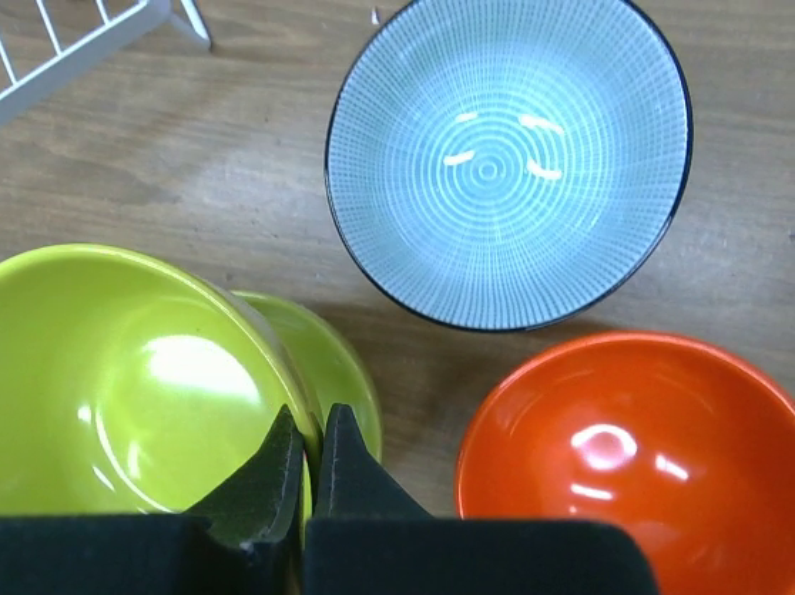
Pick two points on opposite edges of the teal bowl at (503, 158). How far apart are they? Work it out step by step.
True size ≈ 11.1 cm
Edge pixels: (324, 166), (688, 166)
Size in pixels = 688 - 324 = 364 px
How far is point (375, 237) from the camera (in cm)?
20.4
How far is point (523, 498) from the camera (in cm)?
21.6
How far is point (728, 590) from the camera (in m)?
0.18
